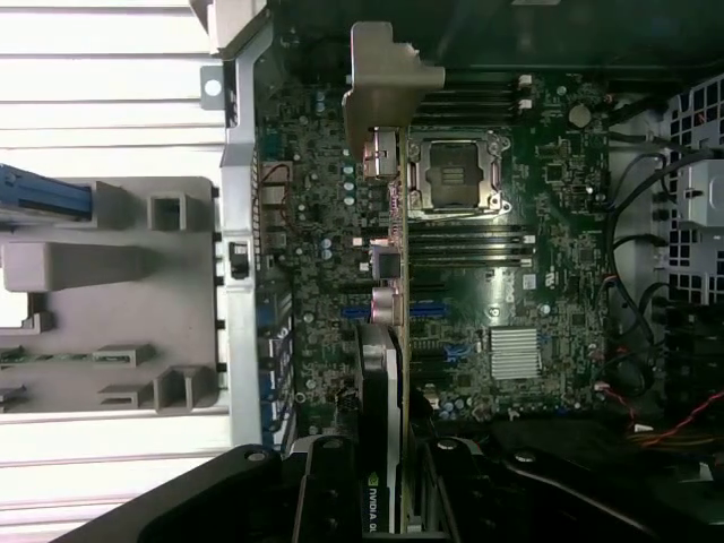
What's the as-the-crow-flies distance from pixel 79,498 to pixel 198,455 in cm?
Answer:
It's about 11.7 cm.
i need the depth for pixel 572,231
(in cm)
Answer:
Around 39.9 cm.
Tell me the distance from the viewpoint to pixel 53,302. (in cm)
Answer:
About 39.1 cm.
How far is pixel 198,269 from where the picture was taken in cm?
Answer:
Estimated at 39.8 cm.
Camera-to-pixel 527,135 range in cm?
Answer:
About 39.2 cm from the camera.
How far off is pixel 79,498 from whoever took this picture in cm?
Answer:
40.8 cm from the camera.
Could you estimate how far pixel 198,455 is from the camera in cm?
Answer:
41.1 cm or so.
